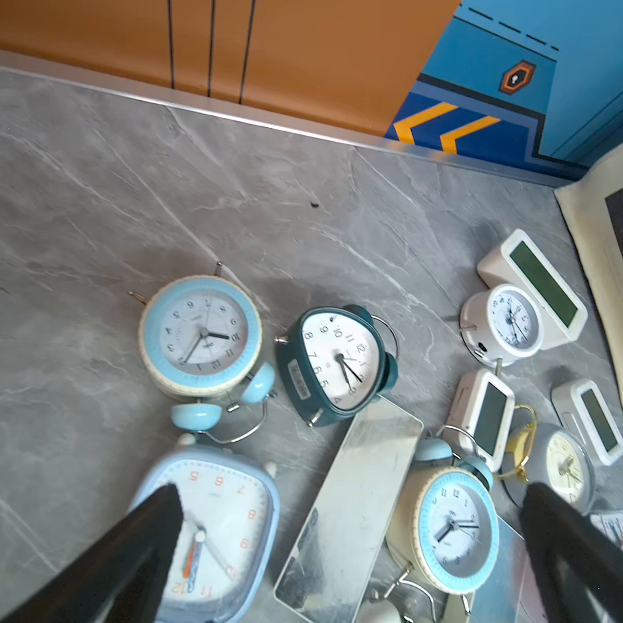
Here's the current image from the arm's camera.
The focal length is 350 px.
After a 180-degree roll of the camera about its lens axis, is the cream round clock at (454, 532) pictured to the right or left of the pale-blue square clock at (240, 517)?
=> Left
If the teal clock at (336, 366) drifted to the left in the image and the cream round clock at (454, 532) didn't move, would the two get closer horizontally?
=> No
Sweeping across the image from its right edge, which of the pale-blue square clock at (240, 517) or the teal clock at (336, 366) would the gripper draw level with first?
=> The teal clock
